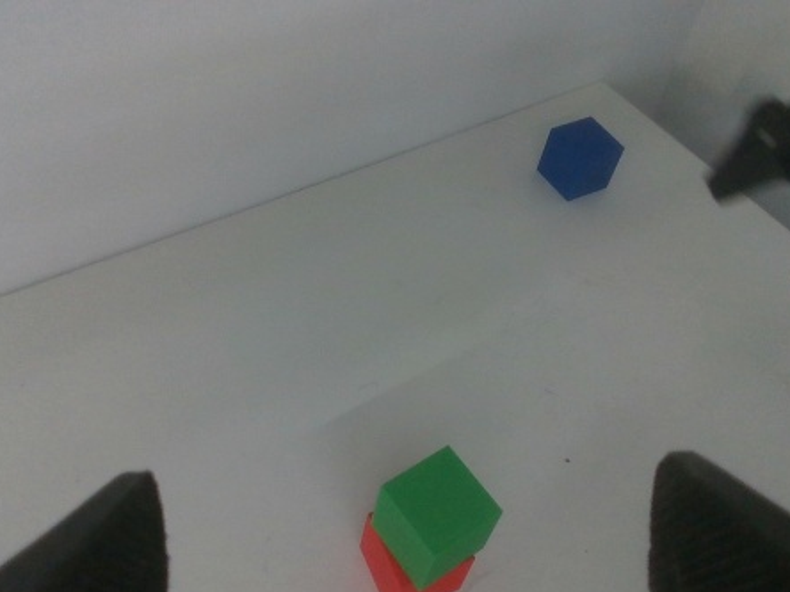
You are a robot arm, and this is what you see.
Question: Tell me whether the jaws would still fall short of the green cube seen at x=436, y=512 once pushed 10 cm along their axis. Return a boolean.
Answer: true

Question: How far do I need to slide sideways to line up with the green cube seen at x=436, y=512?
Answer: 2.2 cm right

